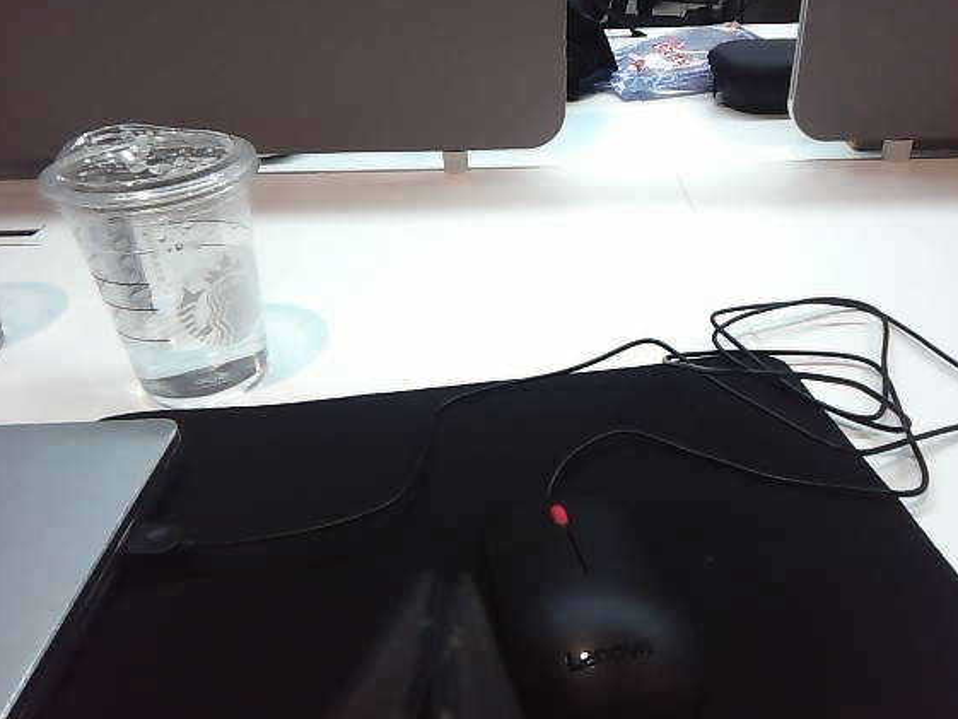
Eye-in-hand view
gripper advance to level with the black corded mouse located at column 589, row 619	0.093 m.
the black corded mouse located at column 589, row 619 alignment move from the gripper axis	Right: 0.028 m, down: 0.126 m.
